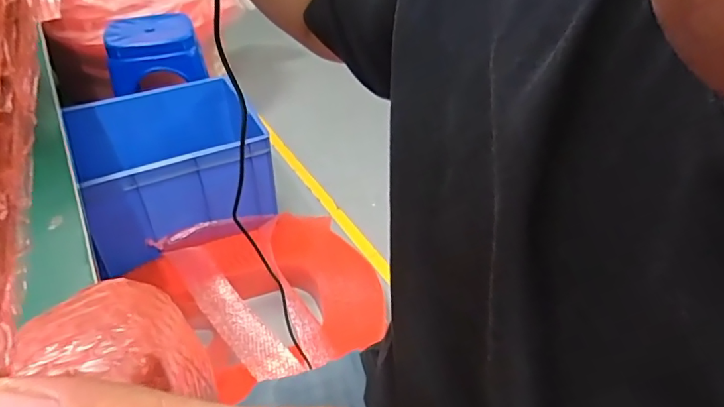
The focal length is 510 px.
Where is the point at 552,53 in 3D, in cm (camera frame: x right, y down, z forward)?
(7.3, -5.7, 19.7)

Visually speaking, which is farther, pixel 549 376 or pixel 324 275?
pixel 324 275

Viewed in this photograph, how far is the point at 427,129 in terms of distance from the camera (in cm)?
27.9

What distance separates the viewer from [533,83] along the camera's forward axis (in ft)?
0.661

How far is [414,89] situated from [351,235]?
3.991 feet

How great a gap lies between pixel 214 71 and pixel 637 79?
6.964ft

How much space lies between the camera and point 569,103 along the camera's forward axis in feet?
0.636

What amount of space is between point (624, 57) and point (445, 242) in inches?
4.73

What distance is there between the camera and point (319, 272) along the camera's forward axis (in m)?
1.322

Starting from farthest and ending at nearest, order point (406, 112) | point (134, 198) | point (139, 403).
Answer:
point (134, 198) > point (406, 112) > point (139, 403)

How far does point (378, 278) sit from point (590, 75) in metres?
1.159

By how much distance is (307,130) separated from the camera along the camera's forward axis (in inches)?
83.32

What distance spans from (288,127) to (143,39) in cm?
69.3

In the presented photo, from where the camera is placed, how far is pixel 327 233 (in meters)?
1.435

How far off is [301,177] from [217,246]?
416 mm

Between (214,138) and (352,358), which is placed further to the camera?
(214,138)

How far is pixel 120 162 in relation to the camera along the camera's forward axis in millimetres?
1575

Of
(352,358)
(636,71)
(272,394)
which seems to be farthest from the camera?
(352,358)

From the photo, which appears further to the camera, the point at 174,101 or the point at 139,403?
the point at 174,101

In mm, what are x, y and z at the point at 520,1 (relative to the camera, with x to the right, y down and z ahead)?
(65, -83, 211)

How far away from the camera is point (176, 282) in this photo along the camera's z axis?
1223 millimetres

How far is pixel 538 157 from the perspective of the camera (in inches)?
7.93

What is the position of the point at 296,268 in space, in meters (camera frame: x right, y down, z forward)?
(-0.169, 0.167, 1.320)
